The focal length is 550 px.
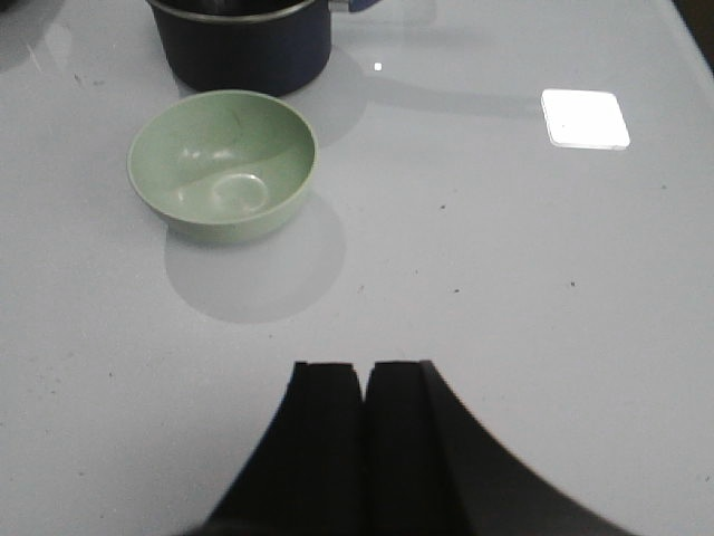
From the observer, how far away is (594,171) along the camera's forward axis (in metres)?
0.482

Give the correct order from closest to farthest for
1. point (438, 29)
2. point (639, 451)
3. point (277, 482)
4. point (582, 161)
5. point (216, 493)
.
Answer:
1. point (277, 482)
2. point (216, 493)
3. point (639, 451)
4. point (582, 161)
5. point (438, 29)

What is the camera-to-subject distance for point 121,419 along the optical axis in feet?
1.130

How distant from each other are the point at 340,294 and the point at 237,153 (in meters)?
0.162

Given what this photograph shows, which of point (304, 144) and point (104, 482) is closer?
point (104, 482)

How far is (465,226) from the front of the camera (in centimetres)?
44.1

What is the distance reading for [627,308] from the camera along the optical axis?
404mm

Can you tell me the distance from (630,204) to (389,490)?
0.449 m

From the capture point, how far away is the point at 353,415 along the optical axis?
95mm

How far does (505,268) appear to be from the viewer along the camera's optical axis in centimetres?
42.0

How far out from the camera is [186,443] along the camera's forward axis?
338 millimetres

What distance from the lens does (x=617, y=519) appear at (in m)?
0.322

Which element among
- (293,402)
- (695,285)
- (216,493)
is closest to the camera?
(293,402)

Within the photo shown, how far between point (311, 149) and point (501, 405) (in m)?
0.225

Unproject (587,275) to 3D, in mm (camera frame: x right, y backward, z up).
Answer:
(178, -419, -15)

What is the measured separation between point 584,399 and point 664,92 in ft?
1.150

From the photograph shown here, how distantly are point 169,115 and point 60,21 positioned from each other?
25.5cm

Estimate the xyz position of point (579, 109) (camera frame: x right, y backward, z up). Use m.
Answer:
(0.215, -0.526, 0.138)

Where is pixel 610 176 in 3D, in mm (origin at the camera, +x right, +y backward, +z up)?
(222, -478, 67)

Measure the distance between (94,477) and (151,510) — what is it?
0.041 metres

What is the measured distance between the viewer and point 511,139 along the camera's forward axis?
50.0cm

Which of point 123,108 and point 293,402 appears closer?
point 293,402

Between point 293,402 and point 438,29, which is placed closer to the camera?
point 293,402
